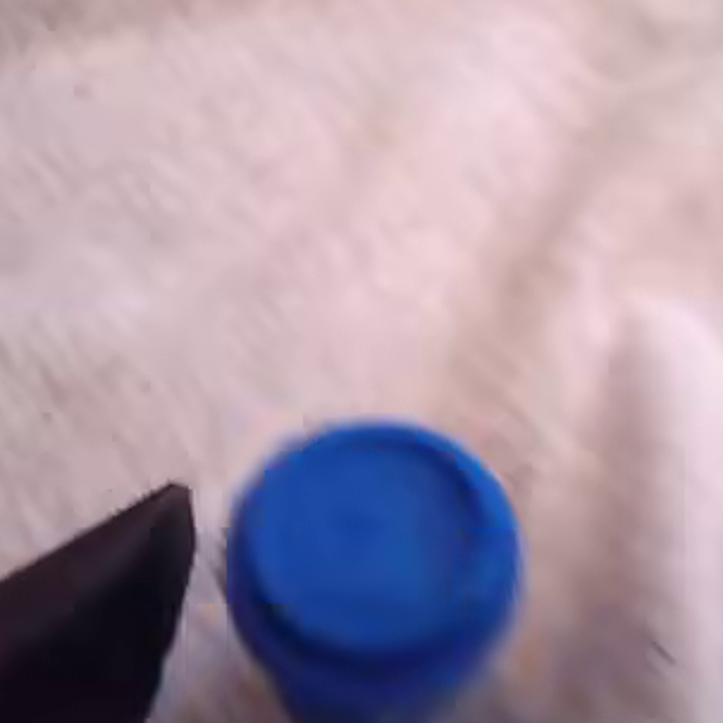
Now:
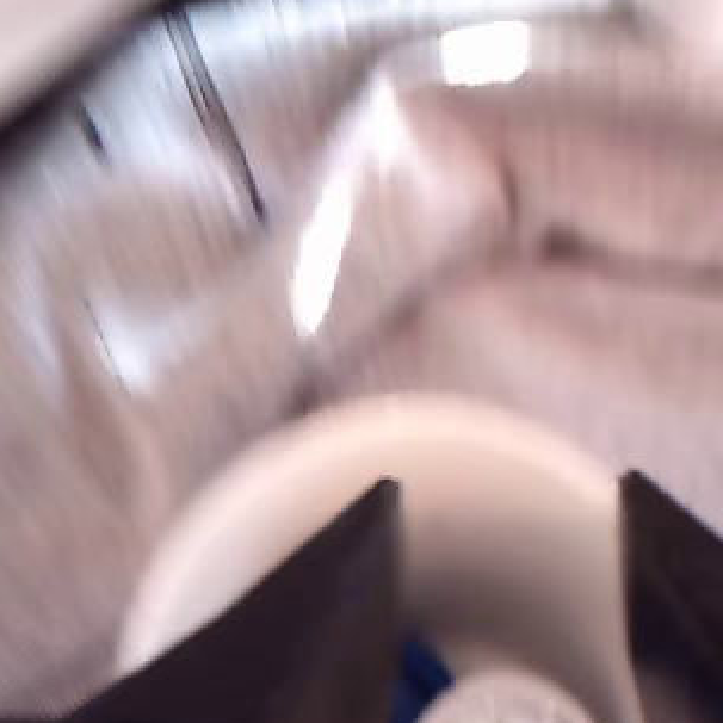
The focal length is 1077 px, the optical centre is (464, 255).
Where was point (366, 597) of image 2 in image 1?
on the gripper
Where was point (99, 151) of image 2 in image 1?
out of view
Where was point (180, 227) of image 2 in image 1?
out of view
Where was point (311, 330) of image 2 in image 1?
out of view
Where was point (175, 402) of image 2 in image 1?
out of view
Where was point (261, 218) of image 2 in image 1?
out of view
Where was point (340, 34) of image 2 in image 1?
out of view
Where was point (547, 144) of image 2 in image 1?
out of view
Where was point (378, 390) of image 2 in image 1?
out of view
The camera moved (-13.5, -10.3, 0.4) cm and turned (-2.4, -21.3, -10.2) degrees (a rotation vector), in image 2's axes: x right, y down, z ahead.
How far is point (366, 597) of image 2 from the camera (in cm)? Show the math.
In image 1: it moves with the camera, so can't triangulate
Estimated depth ≈ 10.9 cm
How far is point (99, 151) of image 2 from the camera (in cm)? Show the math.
In image 1: out of view, so can't triangulate
Estimated depth ≈ 25.6 cm
